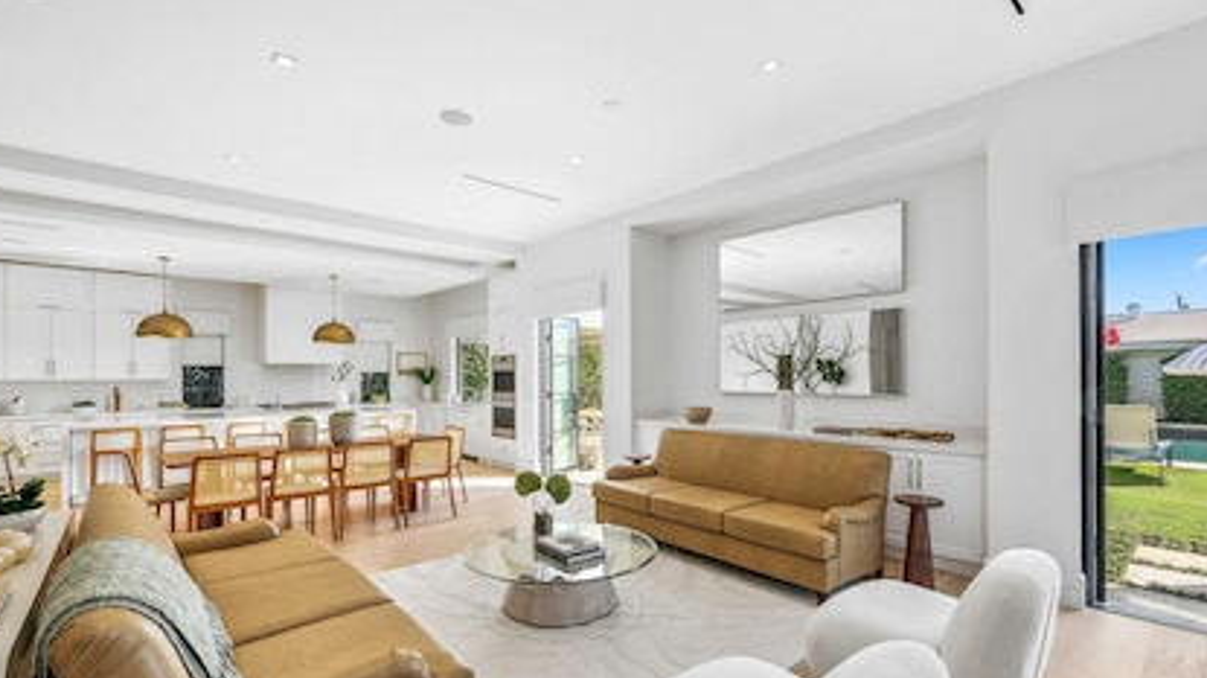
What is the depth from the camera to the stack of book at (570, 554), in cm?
315.6
